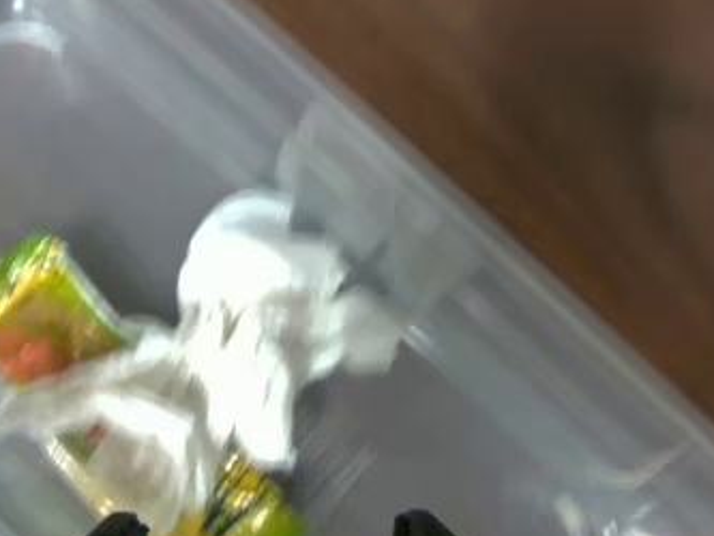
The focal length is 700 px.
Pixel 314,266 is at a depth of 23 cm.
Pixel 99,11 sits 25 cm from the camera.
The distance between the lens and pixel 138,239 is 24 cm.
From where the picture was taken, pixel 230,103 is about 25 cm away.
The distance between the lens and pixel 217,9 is 26 cm.
